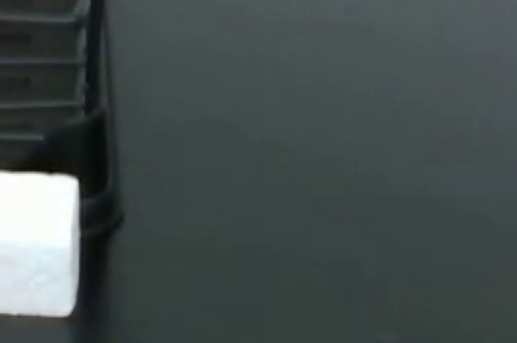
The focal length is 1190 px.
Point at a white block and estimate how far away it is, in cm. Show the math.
Position in the image: (16, 219)
Edges: (12, 315), (18, 173)
Apparent size = √((18 − 12)² + (315 − 173)²) = 142 px
Actual size ≈ 4.2 cm
Distance = focal length × actual size ÷ apparent size = 1190 × 4.2 ÷ 142 = 35.2 cm
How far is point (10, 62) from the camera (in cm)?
43.9
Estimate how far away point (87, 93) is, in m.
0.401
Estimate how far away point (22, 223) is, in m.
0.340
